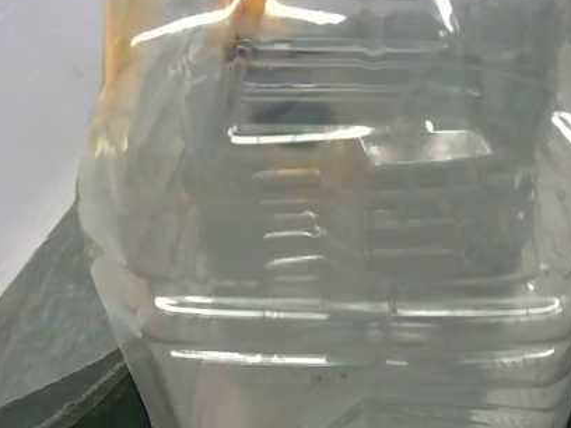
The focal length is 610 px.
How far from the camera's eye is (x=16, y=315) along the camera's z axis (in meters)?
0.600

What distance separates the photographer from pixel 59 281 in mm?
608

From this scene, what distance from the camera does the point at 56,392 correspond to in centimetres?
10.0

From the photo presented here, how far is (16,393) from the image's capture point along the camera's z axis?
0.523 meters

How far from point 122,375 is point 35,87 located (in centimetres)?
65.8

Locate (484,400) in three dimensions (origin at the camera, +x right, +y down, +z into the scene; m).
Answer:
(0.030, 0.028, 0.086)

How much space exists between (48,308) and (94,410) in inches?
20.89

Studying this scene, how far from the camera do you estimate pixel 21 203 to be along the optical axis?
2.236 feet

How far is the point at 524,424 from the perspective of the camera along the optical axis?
0.088m

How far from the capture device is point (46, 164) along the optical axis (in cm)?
70.6

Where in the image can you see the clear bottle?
[358, 263]

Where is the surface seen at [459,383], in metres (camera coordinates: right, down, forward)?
(0.025, 0.025, 0.085)

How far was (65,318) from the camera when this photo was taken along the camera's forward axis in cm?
56.6
